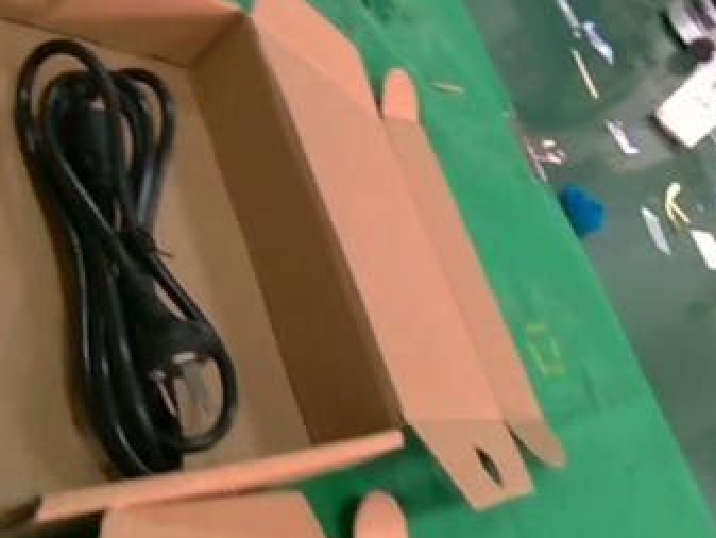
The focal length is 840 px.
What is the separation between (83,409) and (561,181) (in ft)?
8.443

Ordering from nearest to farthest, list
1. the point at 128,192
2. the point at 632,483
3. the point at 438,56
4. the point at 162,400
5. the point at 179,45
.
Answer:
1. the point at 162,400
2. the point at 128,192
3. the point at 179,45
4. the point at 632,483
5. the point at 438,56

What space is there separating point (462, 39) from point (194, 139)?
40.8cm

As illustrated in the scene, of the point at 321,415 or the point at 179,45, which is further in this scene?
the point at 179,45

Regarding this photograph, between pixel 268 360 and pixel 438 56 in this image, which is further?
pixel 438 56

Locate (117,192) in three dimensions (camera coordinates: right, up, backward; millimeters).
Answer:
(-101, 32, -353)

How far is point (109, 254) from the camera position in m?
0.340

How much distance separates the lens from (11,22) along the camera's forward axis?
0.390m

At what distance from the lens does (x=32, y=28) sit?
40.0 centimetres

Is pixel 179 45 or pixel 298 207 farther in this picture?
pixel 179 45

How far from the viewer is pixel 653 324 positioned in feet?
9.121

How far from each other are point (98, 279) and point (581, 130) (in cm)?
299.6

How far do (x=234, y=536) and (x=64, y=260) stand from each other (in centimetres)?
13.4

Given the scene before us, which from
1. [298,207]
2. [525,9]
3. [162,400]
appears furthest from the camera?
[525,9]

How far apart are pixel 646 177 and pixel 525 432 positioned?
315.9 centimetres

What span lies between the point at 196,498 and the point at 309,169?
0.183m

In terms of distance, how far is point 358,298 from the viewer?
1.301 ft

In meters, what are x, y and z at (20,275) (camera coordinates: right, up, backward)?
(-0.133, -0.002, -0.332)

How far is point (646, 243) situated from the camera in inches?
121.82

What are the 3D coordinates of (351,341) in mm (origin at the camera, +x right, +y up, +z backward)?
(-3, -34, -395)

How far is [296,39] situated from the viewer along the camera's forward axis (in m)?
0.495

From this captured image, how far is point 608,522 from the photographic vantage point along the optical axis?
560mm

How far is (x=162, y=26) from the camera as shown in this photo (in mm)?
434
